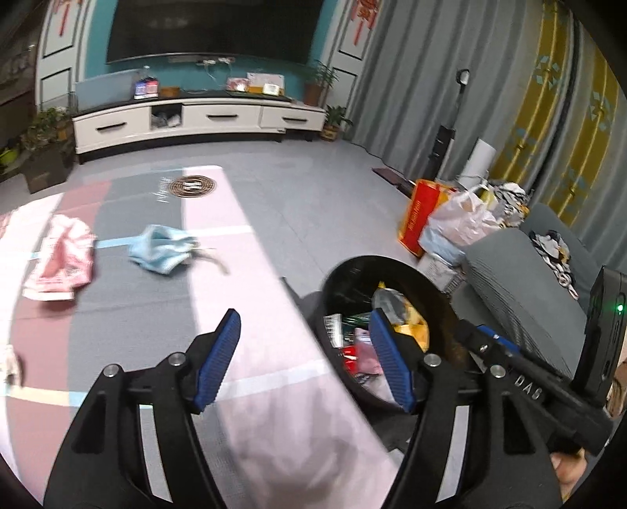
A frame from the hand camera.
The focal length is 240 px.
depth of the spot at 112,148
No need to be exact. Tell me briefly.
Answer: Looks like 118 cm.
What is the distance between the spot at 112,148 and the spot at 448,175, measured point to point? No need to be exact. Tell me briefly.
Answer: That's roughly 253 cm.
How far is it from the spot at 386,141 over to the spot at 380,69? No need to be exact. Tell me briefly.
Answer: I get 78 cm.
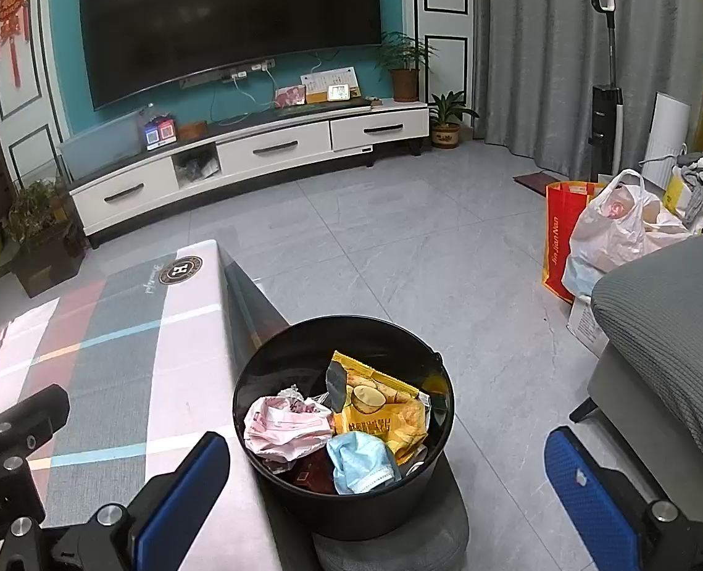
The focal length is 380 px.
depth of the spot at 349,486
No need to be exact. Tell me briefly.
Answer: Looks like 29 cm.
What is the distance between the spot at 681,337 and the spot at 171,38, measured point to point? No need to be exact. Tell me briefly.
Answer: That's roughly 230 cm.
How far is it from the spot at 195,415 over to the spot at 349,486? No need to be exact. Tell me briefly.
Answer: I get 18 cm.
